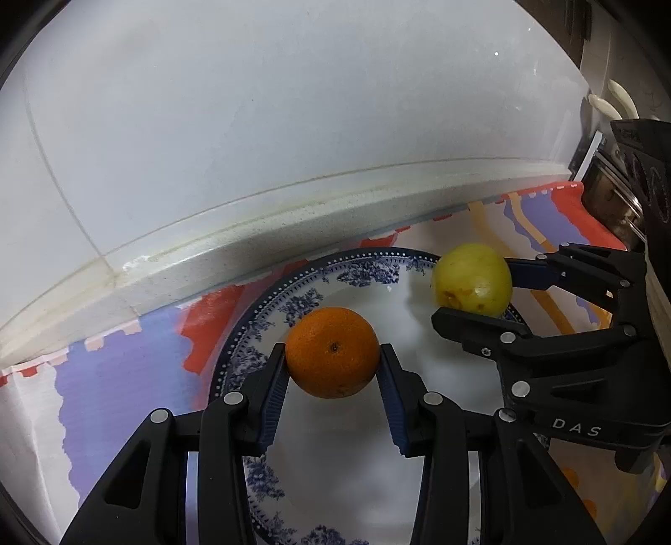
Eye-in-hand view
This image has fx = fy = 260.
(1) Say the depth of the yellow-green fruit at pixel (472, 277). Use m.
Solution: Around 0.117 metres.
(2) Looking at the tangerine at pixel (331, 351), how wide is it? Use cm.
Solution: 3.8 centimetres wide.
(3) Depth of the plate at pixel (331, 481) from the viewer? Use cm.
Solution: 10.5 centimetres from the camera.
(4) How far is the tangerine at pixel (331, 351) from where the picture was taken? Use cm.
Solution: I'd estimate 9.3 centimetres.
